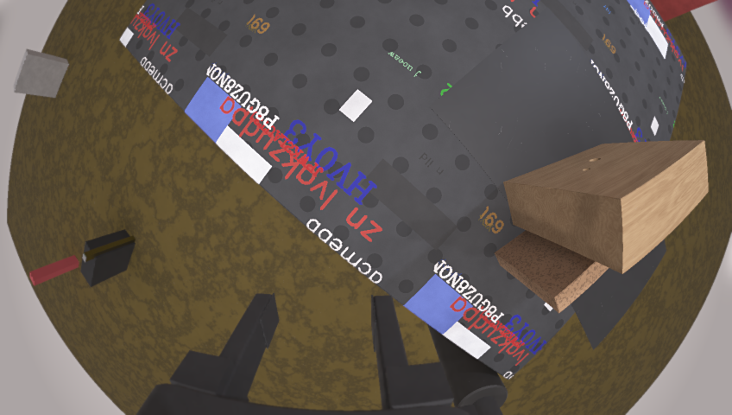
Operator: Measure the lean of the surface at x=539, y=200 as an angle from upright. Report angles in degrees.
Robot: 0 degrees
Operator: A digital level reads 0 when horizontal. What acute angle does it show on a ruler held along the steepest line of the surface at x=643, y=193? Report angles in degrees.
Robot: 0 degrees
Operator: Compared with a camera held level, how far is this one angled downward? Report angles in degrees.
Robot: 82 degrees
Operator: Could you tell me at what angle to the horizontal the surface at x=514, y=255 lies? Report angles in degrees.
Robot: 90 degrees
